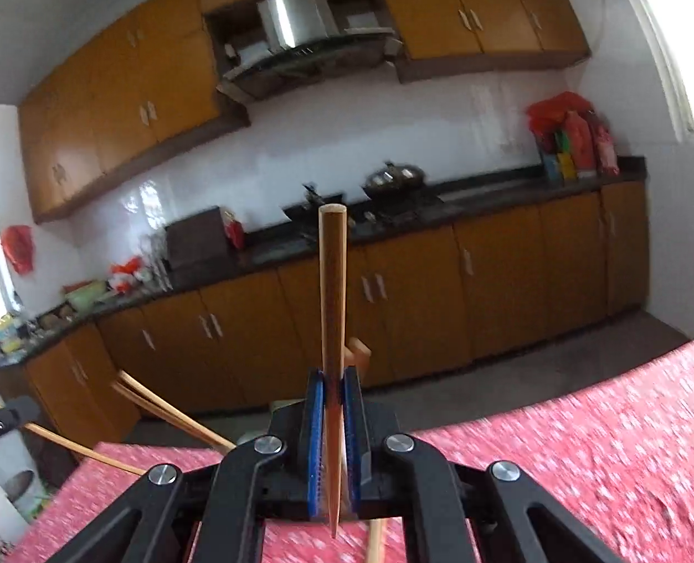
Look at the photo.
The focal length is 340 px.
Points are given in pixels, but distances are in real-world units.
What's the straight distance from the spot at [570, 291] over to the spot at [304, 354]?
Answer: Approximately 131.1 centimetres.
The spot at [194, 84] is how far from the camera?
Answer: Approximately 137.7 centimetres.
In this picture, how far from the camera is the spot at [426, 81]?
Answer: Approximately 168.5 centimetres.
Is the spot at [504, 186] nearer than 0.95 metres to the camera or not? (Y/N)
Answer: N.
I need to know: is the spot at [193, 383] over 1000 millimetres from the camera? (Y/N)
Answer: Y.
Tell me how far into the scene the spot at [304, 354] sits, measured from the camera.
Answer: Approximately 152.4 centimetres.
